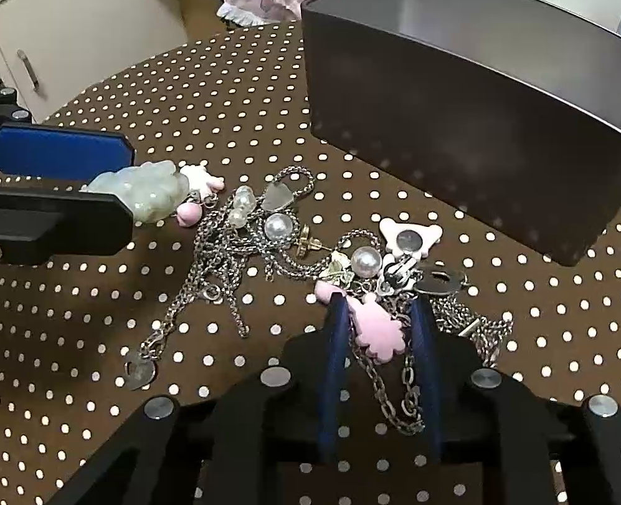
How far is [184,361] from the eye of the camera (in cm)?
13.1

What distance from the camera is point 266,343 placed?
132mm

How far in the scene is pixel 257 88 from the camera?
212mm

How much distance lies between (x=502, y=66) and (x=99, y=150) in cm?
20.0

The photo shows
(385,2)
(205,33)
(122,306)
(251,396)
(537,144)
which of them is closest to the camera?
(251,396)

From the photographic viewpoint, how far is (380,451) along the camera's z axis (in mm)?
109

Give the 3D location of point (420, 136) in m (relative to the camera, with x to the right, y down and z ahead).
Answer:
(0.042, -0.044, 0.139)

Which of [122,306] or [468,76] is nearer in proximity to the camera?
[468,76]

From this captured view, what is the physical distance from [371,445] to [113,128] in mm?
219

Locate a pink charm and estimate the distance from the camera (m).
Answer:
(374, 324), 0.125 m

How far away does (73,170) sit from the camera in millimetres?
115

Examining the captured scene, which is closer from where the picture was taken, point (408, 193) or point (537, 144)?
point (537, 144)

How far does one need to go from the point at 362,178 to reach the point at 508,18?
4.57 inches

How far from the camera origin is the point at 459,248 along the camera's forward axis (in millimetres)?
144

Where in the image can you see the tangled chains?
[229,265]

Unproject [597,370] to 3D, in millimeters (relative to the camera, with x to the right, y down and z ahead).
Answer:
(103, 48, 109)

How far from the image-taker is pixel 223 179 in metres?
0.175

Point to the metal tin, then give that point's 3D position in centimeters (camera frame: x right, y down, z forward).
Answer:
(477, 115), at (5.5, -4.5, 11.3)

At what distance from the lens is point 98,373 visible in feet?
0.425

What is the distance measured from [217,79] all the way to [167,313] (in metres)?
0.155
